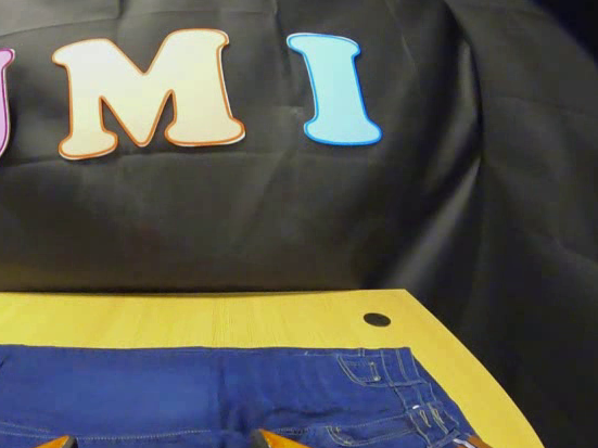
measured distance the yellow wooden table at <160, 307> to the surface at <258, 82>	57 cm
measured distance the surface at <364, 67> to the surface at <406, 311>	62 cm
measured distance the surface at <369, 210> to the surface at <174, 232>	44 cm
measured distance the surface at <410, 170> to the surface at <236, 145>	42 cm
